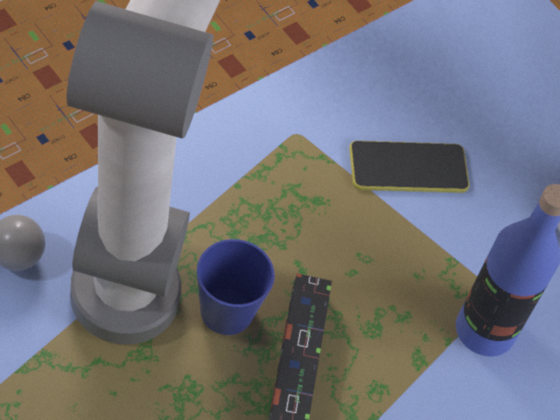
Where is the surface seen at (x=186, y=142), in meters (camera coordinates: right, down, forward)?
(-0.119, -0.087, 1.995)

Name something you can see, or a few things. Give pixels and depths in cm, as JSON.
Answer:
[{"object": "ball", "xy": [20, 242], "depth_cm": 181.0}, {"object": "bottle", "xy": [512, 279], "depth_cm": 174.1}]

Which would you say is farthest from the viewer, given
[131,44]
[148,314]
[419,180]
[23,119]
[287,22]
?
[287,22]

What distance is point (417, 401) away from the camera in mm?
1842

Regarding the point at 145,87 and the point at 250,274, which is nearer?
the point at 145,87

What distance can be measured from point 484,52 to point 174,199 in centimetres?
50.2

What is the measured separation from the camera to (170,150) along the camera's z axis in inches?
59.20

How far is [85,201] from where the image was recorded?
6.316ft

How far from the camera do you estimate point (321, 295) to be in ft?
6.089

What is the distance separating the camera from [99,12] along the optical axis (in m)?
1.372

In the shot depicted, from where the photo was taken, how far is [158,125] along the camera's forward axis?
4.541 ft

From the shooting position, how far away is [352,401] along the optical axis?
6.003ft

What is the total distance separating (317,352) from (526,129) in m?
0.478

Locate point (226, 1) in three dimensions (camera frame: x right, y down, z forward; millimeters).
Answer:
(-115, -448, 3343)

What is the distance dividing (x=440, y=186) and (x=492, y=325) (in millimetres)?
245

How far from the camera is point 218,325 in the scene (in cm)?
183.1

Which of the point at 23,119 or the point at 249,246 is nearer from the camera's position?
the point at 249,246

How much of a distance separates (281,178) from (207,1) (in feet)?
1.803
